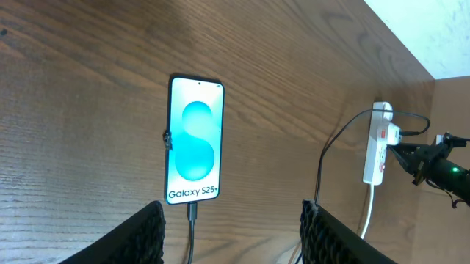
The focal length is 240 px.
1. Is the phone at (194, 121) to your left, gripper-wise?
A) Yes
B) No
A
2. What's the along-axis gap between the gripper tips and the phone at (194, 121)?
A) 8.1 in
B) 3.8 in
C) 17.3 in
A
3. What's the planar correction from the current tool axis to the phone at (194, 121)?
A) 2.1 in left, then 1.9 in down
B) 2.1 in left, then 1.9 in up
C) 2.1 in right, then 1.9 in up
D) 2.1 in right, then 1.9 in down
A
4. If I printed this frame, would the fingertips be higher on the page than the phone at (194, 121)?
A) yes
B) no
B
